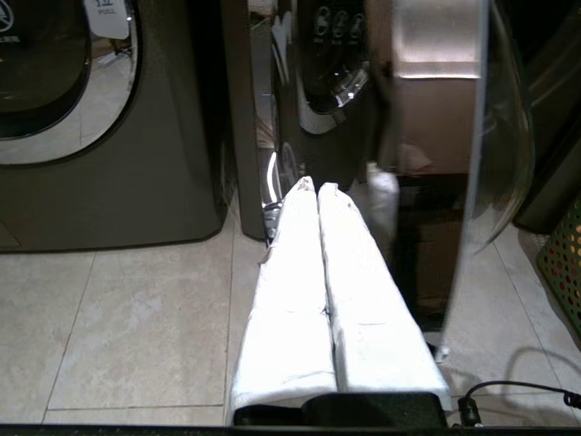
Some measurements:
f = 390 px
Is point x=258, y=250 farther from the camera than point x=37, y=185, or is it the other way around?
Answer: point x=258, y=250
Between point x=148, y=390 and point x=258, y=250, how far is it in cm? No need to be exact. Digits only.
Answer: 38
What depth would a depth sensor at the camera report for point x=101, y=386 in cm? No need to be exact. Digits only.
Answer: 71
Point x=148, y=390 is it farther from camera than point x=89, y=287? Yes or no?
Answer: No
